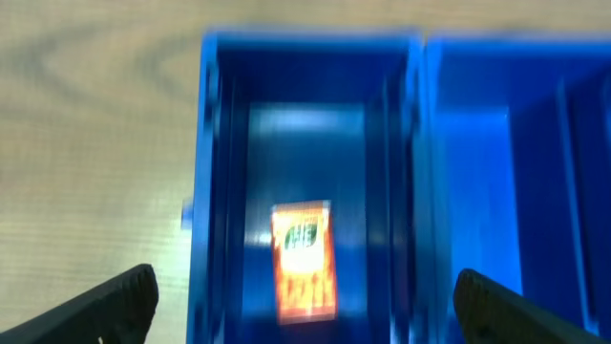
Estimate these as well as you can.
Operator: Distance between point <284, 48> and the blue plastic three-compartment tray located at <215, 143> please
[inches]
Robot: 2.1 in
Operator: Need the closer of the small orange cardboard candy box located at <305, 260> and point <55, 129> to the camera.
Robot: the small orange cardboard candy box located at <305, 260>
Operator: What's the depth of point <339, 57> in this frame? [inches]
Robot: 5.8 in
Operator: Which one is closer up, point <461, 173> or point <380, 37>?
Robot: point <380, 37>
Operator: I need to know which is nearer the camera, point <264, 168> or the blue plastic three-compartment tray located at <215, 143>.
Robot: the blue plastic three-compartment tray located at <215, 143>
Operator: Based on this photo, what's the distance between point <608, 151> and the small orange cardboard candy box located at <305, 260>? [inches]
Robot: 6.1 in
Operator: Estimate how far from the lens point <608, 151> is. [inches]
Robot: 5.8 in
